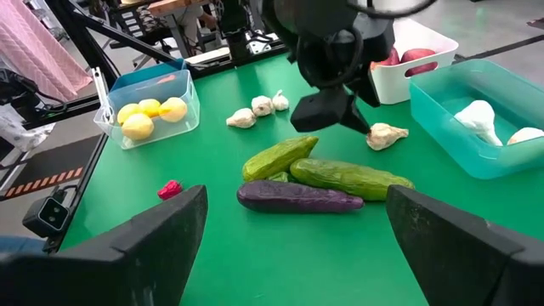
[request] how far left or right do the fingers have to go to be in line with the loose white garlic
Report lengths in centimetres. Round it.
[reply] right by 16
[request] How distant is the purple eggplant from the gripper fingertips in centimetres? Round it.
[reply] 27
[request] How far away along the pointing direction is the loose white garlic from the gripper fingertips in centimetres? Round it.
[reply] 32
